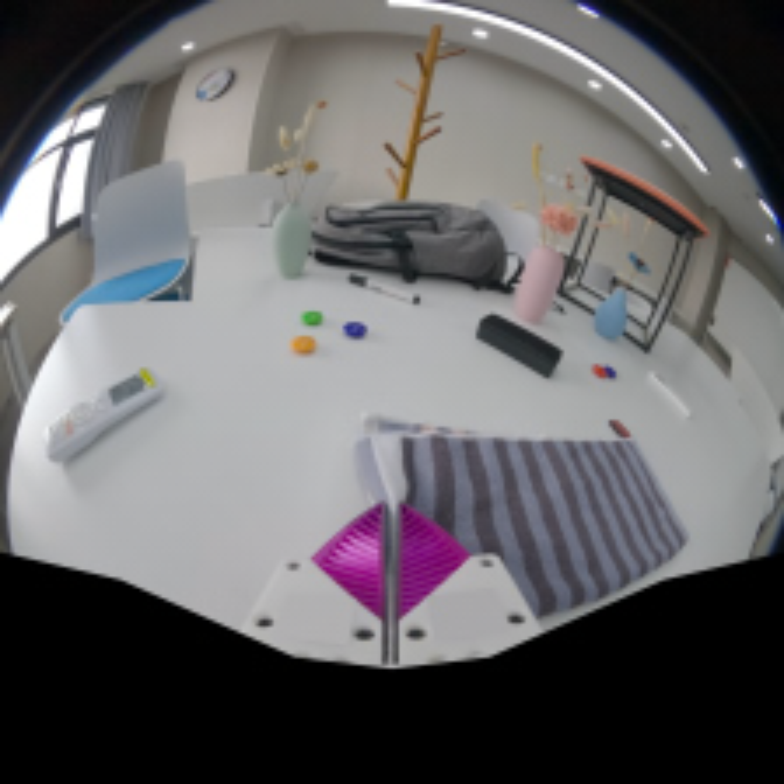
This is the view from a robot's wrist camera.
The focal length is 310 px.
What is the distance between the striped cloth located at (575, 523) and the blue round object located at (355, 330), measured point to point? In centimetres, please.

32.6 cm

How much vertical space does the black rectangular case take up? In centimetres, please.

3.4 cm

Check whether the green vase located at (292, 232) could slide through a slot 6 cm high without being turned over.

no

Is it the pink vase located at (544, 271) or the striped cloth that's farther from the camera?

the pink vase

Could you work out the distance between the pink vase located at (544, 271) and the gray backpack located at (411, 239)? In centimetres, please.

26.4 cm

